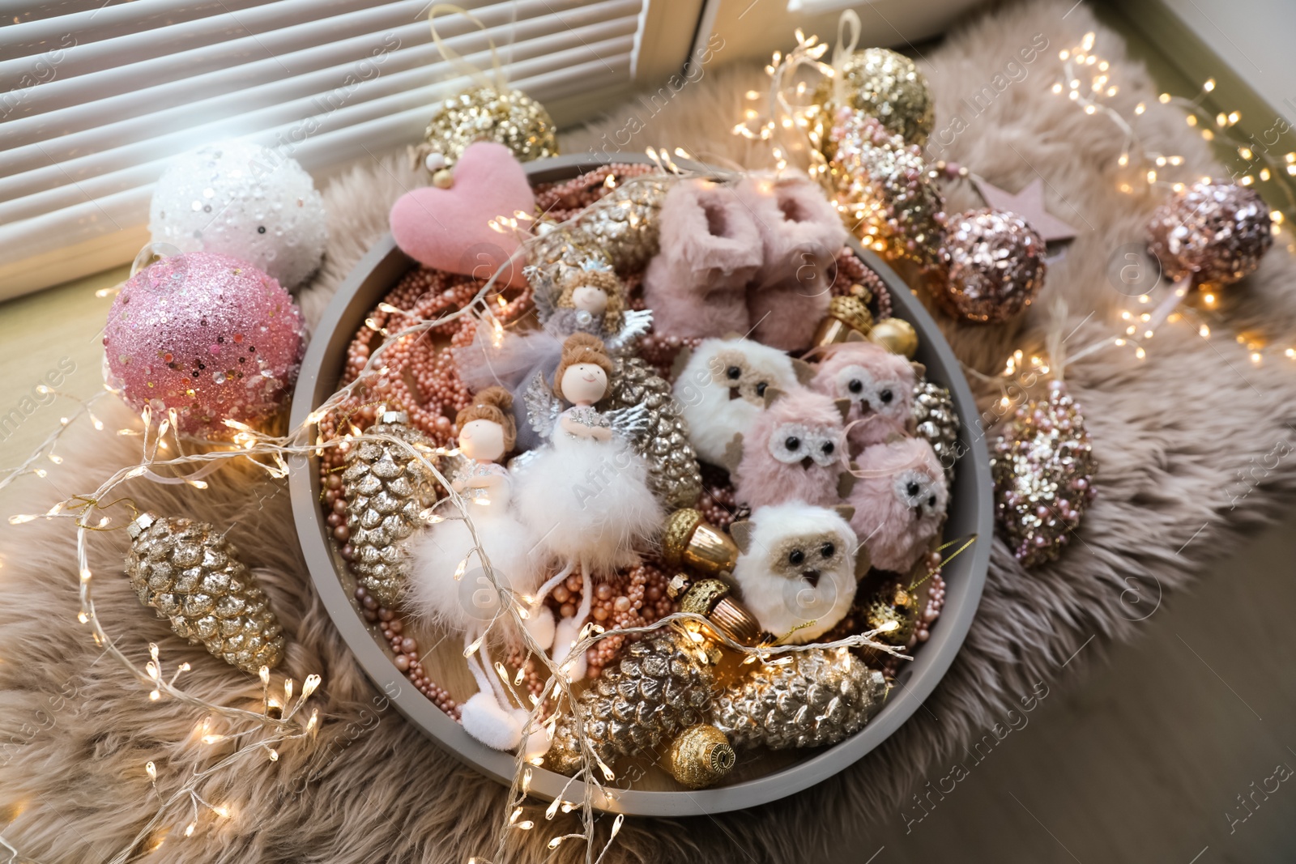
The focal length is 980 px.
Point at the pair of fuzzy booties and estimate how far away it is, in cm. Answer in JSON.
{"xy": [745, 261], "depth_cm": 50.3}
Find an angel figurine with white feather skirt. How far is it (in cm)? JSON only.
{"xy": [583, 481], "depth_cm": 46.1}
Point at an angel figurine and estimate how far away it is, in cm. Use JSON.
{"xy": [468, 579], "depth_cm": 45.9}
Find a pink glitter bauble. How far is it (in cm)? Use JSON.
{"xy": [202, 341], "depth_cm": 46.1}
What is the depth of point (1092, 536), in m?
0.568
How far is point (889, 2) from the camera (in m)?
0.721
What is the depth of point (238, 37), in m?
0.543
